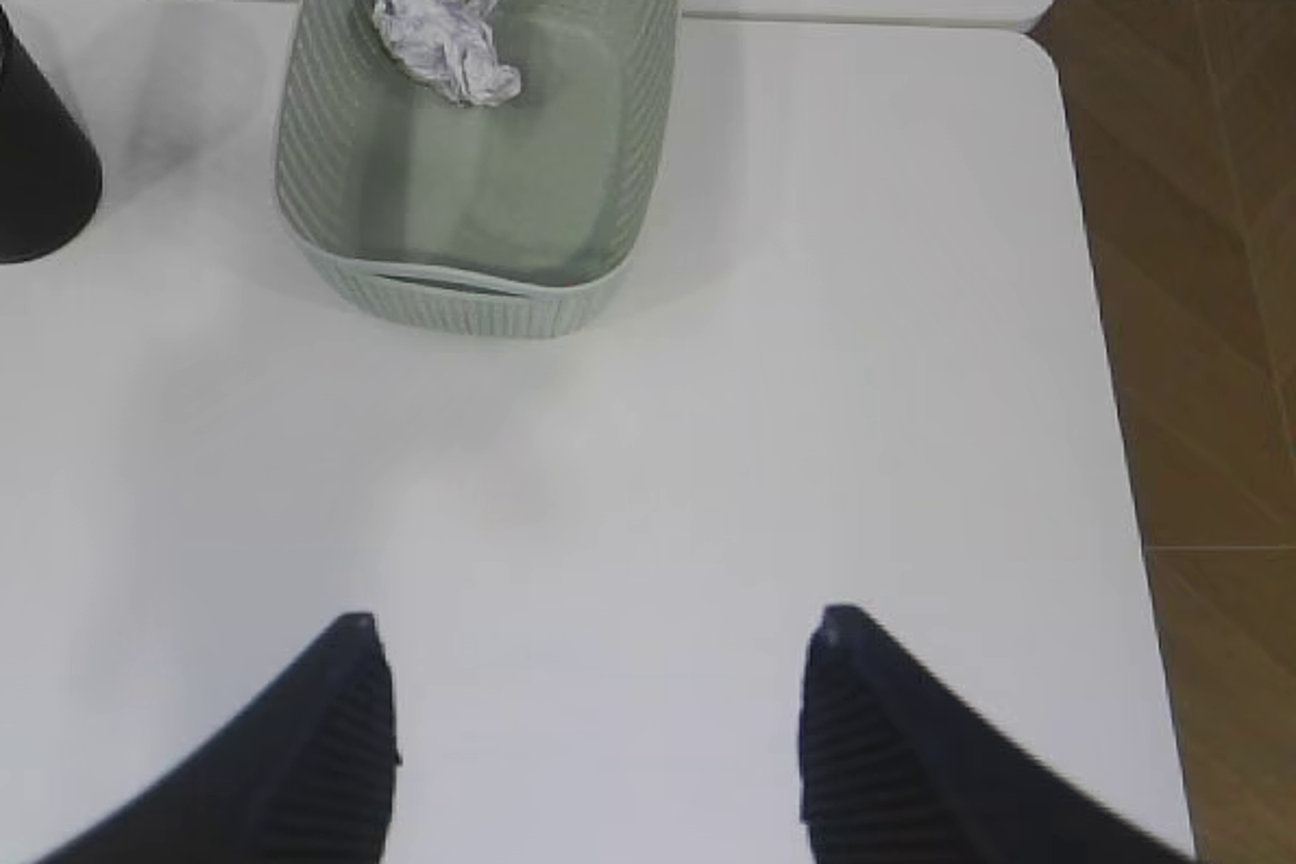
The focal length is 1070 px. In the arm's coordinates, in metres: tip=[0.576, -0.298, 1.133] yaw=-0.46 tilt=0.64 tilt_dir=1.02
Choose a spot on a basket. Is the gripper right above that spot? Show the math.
Basket: at (460, 218)
Going straight down, the gripper lands at: (523, 642)
Error right in the picture ≈ -0.031 m
Error up in the picture ≈ 0.201 m
Picture right, in the arm's axes = (cos(yaw), sin(yaw)) = (cos(-0.46), sin(-0.46)) = (0.896, -0.444)
Picture up, in the arm's axes = (-sin(yaw), cos(yaw)) = (0.444, 0.896)
Move = error right × picture right + error up × picture up = -0.031 × (0.896, -0.444) + 0.201 × (0.444, 0.896) = (0.061, 0.194) m
New position = tip + move = (0.576, -0.298) + (0.061, 0.194) = (0.637, -0.104) m
Distance to move = √(0.061² + 0.194²) = 0.203 m
Lined up (within 0.02 m)? 0.203 ≥ 0.02, so no
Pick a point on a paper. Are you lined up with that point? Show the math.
Paper: at (432, 22)
Going straight down, the gripper lands at: (523, 642)
Error right in the picture ≈ -0.044 m
Error up in the picture ≈ 0.276 m
Picture right, in the arm's axes = (cos(yaw), sin(yaw)) = (cos(-0.46), sin(-0.46)) = (0.896, -0.444)
Picture up, in the arm's axes = (-sin(yaw), cos(yaw)) = (0.444, 0.896)
Move = error right × picture right + error up × picture up = -0.044 × (0.896, -0.444) + 0.276 × (0.444, 0.896) = (0.083, 0.267) m
New position = tip + move = (0.576, -0.298) + (0.083, 0.267) = (0.659, -0.031) m
Distance to move = √(0.083² + 0.267²) = 0.280 m
Lined up (within 0.02 m)? 0.280 ≥ 0.02, so no
